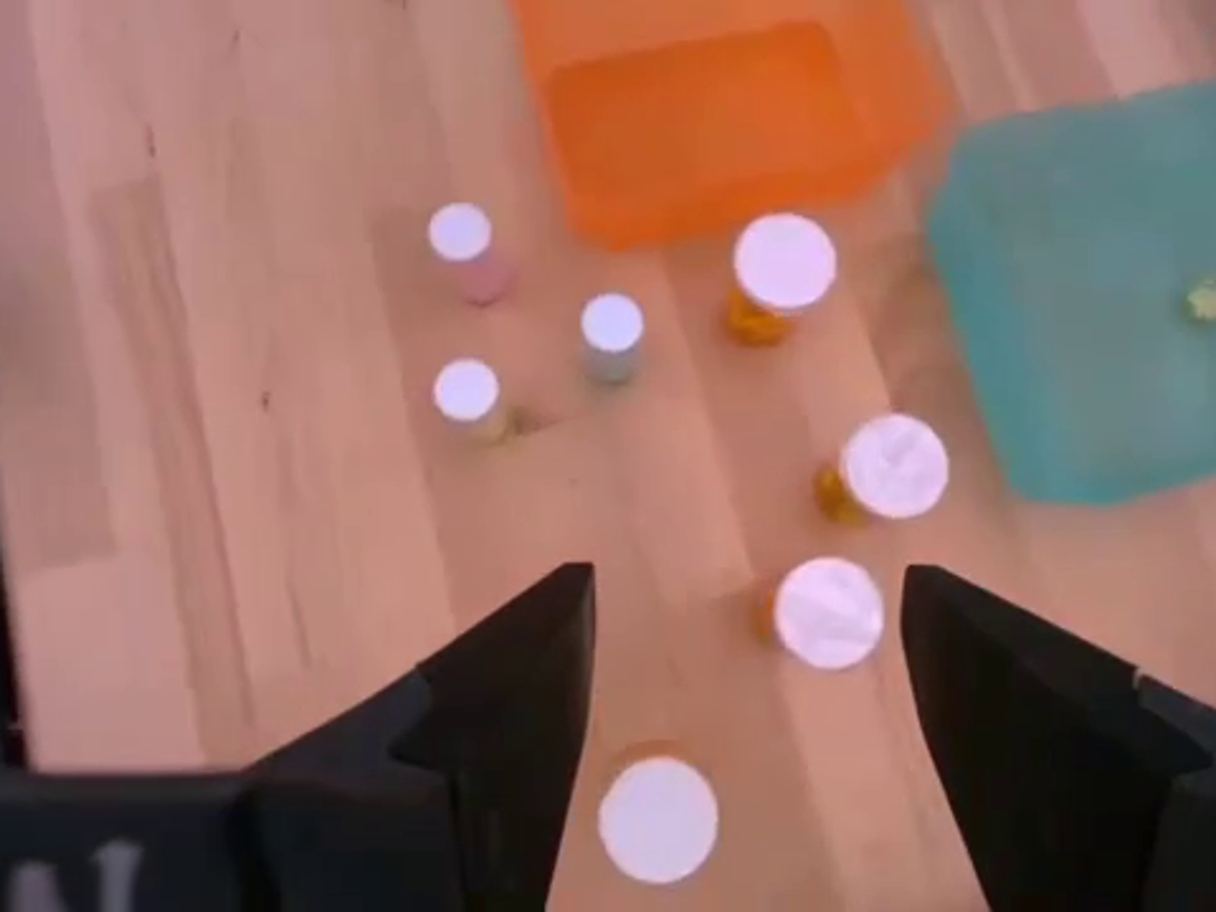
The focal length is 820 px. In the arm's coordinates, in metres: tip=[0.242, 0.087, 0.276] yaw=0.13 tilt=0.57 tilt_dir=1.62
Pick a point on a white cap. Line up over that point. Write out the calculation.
White cap: pixel (662, 811)
Going straight down, the gripper lands at: (679, 615)
Offset right in the picture ≈ -0.008 m
Offset up in the picture ≈ -0.071 m
Picture right, in the arm's axes = (cos(yaw), sin(yaw)) = (cos(0.13), sin(0.13)) = (0.992, 0.130)
Picture up, in the arm's axes = (-sin(yaw), cos(yaw)) = (-0.130, 0.992)
Move = offset right × picture right + offset up × picture up = -0.008 × (0.992, 0.130) + (-0.071) × (-0.130, 0.992) = (0.001, -0.071) m
New position = tip + move = (0.242, 0.087) + (0.001, -0.071) = (0.243, 0.016) m
Distance to move = √(0.001² + (-0.071)²) = 0.071 m
Already lined up (within 0.02 m)? 0.071 ≥ 0.02, so no
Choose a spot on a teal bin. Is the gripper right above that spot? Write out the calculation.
Teal bin: pixel (1179, 353)
Going straight down, the gripper lands at: (679, 615)
Offset right in the picture ≈ 0.261 m
Offset up in the picture ≈ 0.136 m
Picture right, in the arm's axes = (cos(yaw), sin(yaw)) = (cos(0.13), sin(0.13)) = (0.992, 0.130)
Picture up, in the arm's axes = (-sin(yaw), cos(yaw)) = (-0.130, 0.992)
Move = offset right × picture right + offset up × picture up = 0.261 × (0.992, 0.130) + 0.136 × (-0.130, 0.992) = (0.241, 0.169) m
New position = tip + move = (0.242, 0.087) + (0.241, 0.169) = (0.483, 0.256) m
Distance to move = √(0.241² + 0.169²) = 0.294 m
Lined up (within 0.02 m)? 0.294 ≥ 0.02, so no
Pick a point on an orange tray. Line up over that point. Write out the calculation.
Orange tray: pixel (733, 110)
Going straight down, the gripper lands at: (679, 615)
Offset right in the picture ≈ 0.027 m
Offset up in the picture ≈ 0.266 m
Picture right, in the arm's axes = (cos(yaw), sin(yaw)) = (cos(0.13), sin(0.13)) = (0.992, 0.130)
Picture up, in the arm's axes = (-sin(yaw), cos(yaw)) = (-0.130, 0.992)
Move = offset right × picture right + offset up × picture up = 0.027 × (0.992, 0.130) + 0.266 × (-0.130, 0.992) = (-0.008, 0.267) m
New position = tip + move = (0.242, 0.087) + (-0.008, 0.267) = (0.234, 0.354) m
Distance to move = √((-0.008)² + 0.267²) = 0.267 m
Already lined up (within 0.02 m)? 0.267 ≥ 0.02, so no
